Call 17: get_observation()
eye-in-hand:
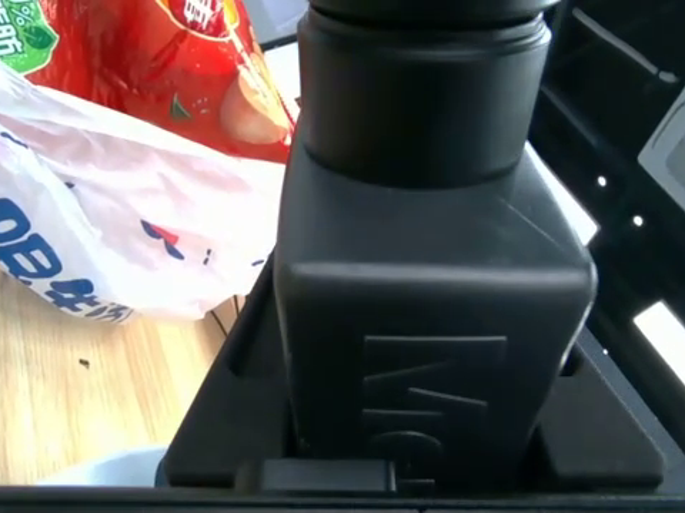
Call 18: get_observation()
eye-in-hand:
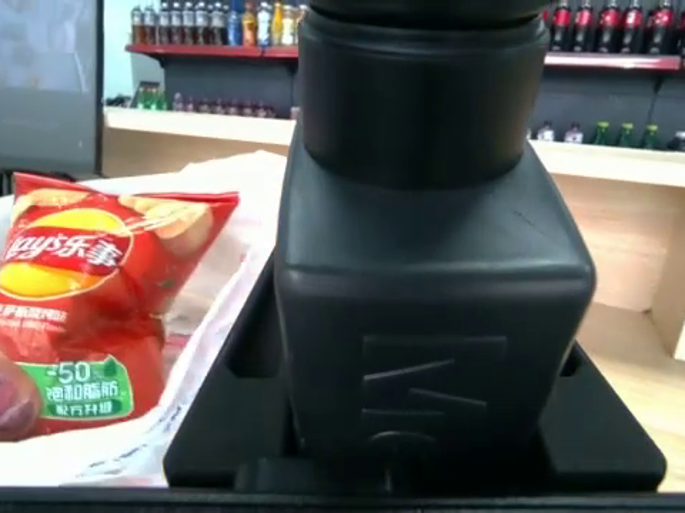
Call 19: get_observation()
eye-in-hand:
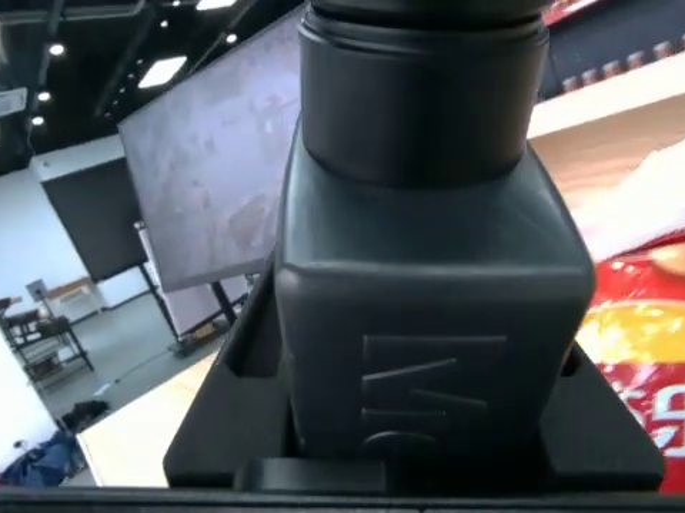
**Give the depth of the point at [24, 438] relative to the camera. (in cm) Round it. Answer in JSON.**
{"value_cm": 230}

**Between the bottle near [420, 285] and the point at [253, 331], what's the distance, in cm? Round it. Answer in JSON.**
{"value_cm": 5}

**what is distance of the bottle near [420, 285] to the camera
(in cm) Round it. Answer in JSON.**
{"value_cm": 5}

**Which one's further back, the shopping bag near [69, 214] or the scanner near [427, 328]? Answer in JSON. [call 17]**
{"value": "shopping bag"}

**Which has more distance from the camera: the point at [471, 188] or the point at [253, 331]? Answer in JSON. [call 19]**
{"value": "point at [253, 331]"}

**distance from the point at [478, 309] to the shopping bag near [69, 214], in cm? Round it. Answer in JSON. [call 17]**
{"value_cm": 15}

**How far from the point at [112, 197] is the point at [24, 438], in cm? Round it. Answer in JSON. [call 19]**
{"value_cm": 140}

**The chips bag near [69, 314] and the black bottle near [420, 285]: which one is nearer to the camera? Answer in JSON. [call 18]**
{"value": "black bottle"}

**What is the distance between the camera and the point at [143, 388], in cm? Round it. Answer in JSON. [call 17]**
{"value_cm": 22}

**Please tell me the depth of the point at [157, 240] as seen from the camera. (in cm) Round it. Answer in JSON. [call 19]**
{"value_cm": 72}

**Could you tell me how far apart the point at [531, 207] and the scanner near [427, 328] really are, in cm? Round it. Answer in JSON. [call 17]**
{"value_cm": 2}

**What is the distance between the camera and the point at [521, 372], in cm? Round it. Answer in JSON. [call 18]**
{"value_cm": 6}

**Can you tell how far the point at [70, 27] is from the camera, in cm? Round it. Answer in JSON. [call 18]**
{"value_cm": 57}

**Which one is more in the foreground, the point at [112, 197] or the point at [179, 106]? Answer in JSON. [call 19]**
{"value": "point at [179, 106]"}

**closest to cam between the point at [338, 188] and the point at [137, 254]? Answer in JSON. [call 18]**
{"value": "point at [338, 188]"}

